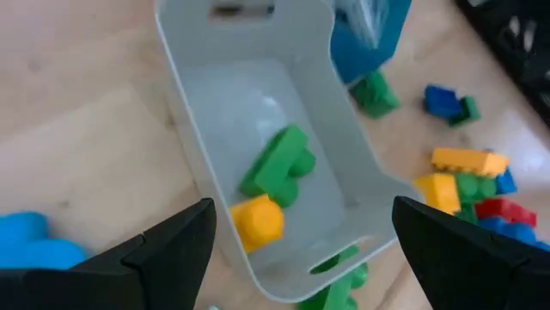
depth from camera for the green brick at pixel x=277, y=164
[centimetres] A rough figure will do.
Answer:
Looks like 21 cm.
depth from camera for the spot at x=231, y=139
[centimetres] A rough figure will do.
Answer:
Looks like 24 cm.
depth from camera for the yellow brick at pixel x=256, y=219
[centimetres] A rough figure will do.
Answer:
Looks like 18 cm.
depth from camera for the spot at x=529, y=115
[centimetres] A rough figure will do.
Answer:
Looks like 45 cm.
